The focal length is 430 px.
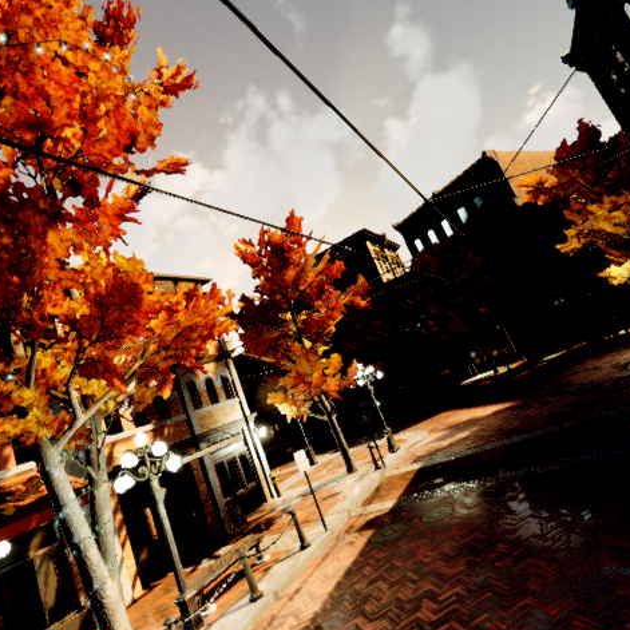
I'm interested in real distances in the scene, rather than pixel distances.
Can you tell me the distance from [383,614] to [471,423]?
1237 cm

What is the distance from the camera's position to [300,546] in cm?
1019

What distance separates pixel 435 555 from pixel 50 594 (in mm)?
9355

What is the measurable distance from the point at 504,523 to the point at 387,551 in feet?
7.57

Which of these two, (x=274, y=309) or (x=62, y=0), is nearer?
(x=62, y=0)

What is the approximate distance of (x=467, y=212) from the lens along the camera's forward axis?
3285cm

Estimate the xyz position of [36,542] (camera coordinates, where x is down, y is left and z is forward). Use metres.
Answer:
(5.65, 6.97, 10.70)

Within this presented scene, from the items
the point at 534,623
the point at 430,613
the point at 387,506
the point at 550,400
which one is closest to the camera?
the point at 534,623

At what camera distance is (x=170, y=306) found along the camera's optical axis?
7.95 metres

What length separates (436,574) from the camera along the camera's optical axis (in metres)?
7.10

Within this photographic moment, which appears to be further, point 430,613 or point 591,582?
point 430,613

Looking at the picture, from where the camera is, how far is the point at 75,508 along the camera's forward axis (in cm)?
699

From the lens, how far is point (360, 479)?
15.0 m

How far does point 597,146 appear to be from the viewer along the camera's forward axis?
2079 centimetres

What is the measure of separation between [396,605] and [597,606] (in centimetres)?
275

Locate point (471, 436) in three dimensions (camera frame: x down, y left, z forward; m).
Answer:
(4.23, -5.46, 15.38)

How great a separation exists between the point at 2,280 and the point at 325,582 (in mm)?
7566

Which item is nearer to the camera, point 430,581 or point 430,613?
point 430,613

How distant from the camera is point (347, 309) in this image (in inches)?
1334

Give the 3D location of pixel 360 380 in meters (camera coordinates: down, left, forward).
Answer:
(2.59, -1.80, 17.41)

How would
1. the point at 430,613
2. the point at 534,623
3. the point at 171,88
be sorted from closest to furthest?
the point at 534,623 < the point at 430,613 < the point at 171,88

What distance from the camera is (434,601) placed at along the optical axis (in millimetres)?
6396

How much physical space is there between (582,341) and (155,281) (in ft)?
86.9
